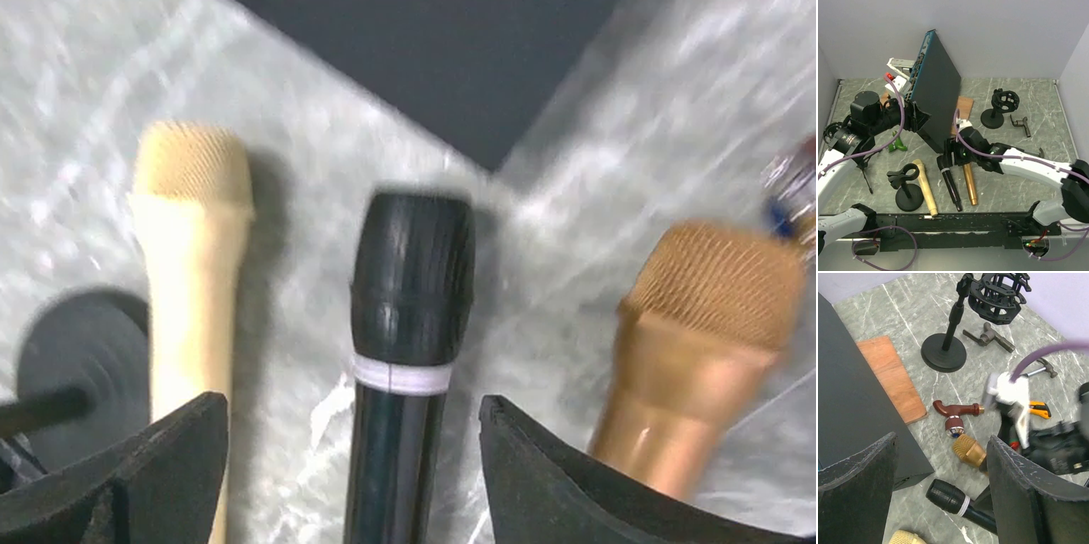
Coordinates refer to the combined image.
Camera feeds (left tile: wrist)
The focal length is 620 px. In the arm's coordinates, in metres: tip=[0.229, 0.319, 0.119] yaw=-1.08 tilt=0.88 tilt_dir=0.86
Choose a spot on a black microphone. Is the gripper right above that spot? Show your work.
Black microphone: at (402, 402)
Spot straight below the gripper: (446, 367)
Error right in the picture ≈ -0.014 m
Error up in the picture ≈ -0.013 m
Picture right, in the arm's axes = (cos(yaw), sin(yaw)) = (cos(-1.08), sin(-1.08)) = (0.471, -0.882)
Picture up, in the arm's axes = (-sin(yaw), cos(yaw)) = (0.882, 0.471)
Move = error right × picture right + error up × picture up = -0.014 × (0.471, -0.882) + (-0.013) × (0.882, 0.471) = (-0.018, 0.006) m
New position = tip + move = (0.229, 0.319) + (-0.018, 0.006) = (0.211, 0.325) m
Distance to move = √((-0.018)² + 0.006²) = 0.019 m
Lined up (within 0.02 m)? 0.019 < 0.02, so yes
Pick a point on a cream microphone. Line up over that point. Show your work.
Cream microphone: at (190, 247)
Spot straight below the gripper: (446, 367)
Error right in the picture ≈ -0.100 m
Error up in the picture ≈ 0.043 m
Picture right, in the arm's axes = (cos(yaw), sin(yaw)) = (cos(-1.08), sin(-1.08)) = (0.471, -0.882)
Picture up, in the arm's axes = (-sin(yaw), cos(yaw)) = (0.882, 0.471)
Move = error right × picture right + error up × picture up = -0.100 × (0.471, -0.882) + 0.043 × (0.882, 0.471) = (-0.009, 0.108) m
New position = tip + move = (0.229, 0.319) + (-0.009, 0.108) = (0.220, 0.427) m
Distance to move = √((-0.009)² + 0.108²) = 0.108 m
Already lined up (within 0.02 m)? 0.108 ≥ 0.02, so no
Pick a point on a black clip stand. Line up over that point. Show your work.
Black clip stand: at (82, 360)
Spot straight below the gripper: (446, 367)
Error right in the picture ≈ -0.190 m
Error up in the picture ≈ -0.007 m
Picture right, in the arm's axes = (cos(yaw), sin(yaw)) = (cos(-1.08), sin(-1.08)) = (0.471, -0.882)
Picture up, in the arm's axes = (-sin(yaw), cos(yaw)) = (0.882, 0.471)
Move = error right × picture right + error up × picture up = -0.190 × (0.471, -0.882) + (-0.007) × (0.882, 0.471) = (-0.096, 0.164) m
New position = tip + move = (0.229, 0.319) + (-0.096, 0.164) = (0.133, 0.483) m
Distance to move = √((-0.096)² + 0.164²) = 0.190 m
Already lined up (within 0.02 m)? 0.190 ≥ 0.02, so no
